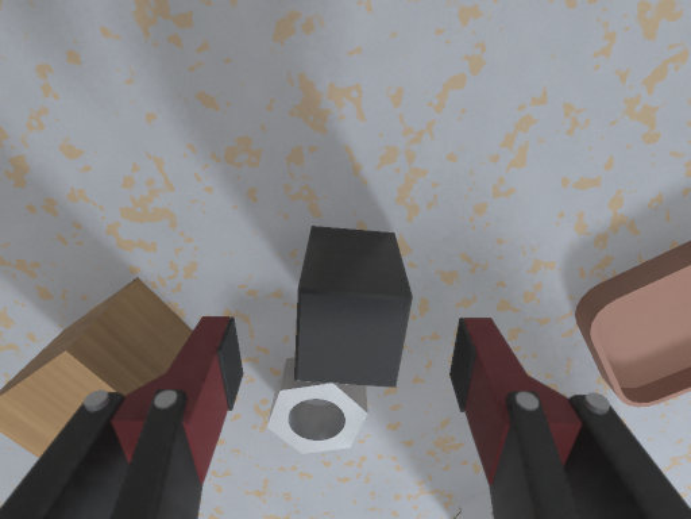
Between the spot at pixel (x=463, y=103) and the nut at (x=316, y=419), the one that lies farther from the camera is the nut at (x=316, y=419).
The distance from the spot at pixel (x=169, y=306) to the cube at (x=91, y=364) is 0.046 m.
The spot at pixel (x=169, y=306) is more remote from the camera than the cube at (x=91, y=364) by 0.044 m.
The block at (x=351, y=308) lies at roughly 0.114 m from the camera.
